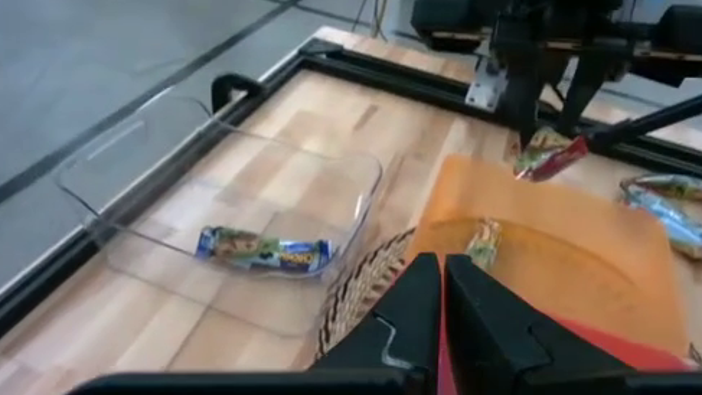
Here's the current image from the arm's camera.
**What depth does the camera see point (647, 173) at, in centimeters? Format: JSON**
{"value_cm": 66.2}

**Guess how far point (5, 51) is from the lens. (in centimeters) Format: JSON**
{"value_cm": 243.0}

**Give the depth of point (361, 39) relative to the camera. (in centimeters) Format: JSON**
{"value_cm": 88.4}

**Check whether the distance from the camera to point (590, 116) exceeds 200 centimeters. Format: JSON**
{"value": false}

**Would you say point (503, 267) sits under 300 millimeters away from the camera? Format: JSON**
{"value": false}

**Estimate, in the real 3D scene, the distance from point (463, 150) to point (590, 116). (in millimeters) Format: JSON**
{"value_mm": 271}

